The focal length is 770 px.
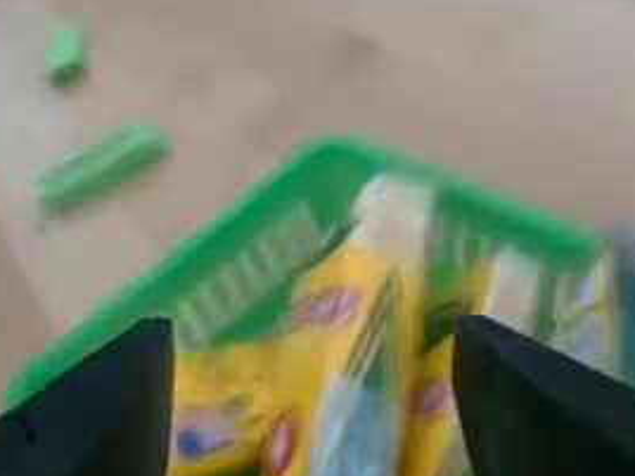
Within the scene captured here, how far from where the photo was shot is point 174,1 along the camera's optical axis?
0.45 meters

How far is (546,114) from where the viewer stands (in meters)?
0.29

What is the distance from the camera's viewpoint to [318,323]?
0.16m

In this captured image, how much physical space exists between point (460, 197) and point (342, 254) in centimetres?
3.5

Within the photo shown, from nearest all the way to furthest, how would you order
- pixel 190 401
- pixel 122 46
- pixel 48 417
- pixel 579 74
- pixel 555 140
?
pixel 48 417 < pixel 190 401 < pixel 555 140 < pixel 579 74 < pixel 122 46

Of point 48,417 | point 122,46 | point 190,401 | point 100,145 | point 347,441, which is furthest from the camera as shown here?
point 122,46

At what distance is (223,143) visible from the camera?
1.077 feet

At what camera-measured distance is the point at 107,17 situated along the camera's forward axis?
45.9cm

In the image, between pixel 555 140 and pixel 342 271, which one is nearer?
pixel 342 271

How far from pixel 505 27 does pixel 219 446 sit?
24.1cm

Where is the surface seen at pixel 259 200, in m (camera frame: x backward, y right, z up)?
(-0.197, -0.015, 0.010)

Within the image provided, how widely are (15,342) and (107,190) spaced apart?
0.08m

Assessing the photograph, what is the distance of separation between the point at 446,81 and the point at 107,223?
0.490 feet

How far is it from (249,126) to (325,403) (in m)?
0.20

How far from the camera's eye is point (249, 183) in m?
0.30

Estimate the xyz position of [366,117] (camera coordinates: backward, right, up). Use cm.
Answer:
(-31.5, 1.9, 4.9)

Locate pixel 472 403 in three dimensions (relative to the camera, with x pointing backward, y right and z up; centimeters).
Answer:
(-10.1, 1.9, -2.1)

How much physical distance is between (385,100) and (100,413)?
262 mm

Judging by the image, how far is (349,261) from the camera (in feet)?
0.53

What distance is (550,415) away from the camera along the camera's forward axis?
0.271 feet

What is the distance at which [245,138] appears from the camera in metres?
0.33

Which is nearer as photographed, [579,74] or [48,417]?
[48,417]
